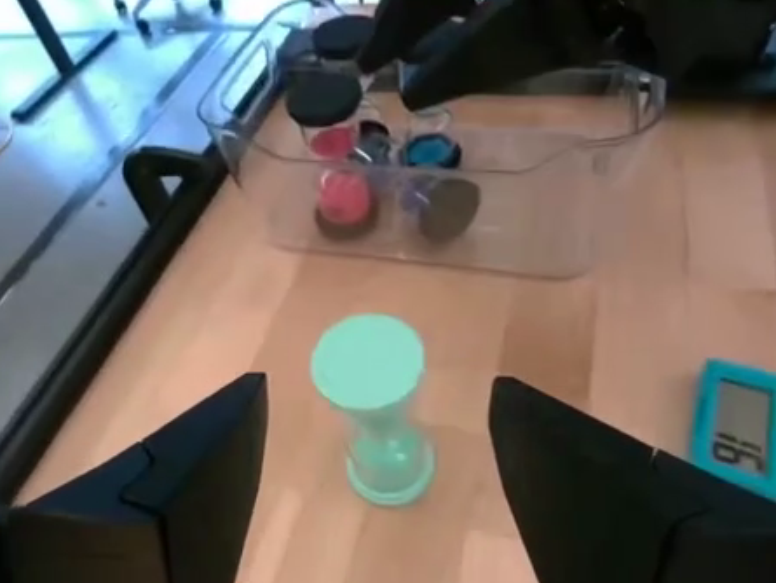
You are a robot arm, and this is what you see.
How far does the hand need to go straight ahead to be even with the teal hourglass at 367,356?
101mm
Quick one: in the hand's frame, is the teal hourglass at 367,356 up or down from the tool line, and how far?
39mm down
